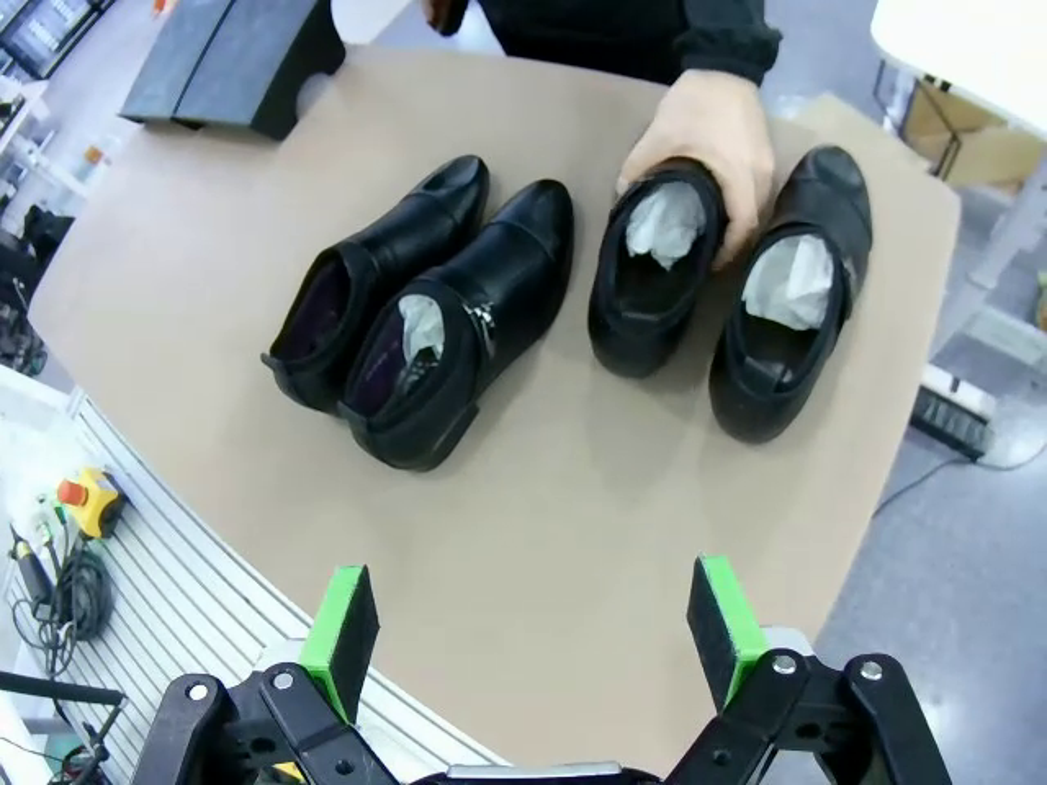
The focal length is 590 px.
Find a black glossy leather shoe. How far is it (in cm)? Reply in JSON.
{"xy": [470, 314], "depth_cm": 40.7}
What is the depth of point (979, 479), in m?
1.120
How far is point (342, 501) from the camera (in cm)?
48.5
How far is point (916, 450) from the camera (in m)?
1.186
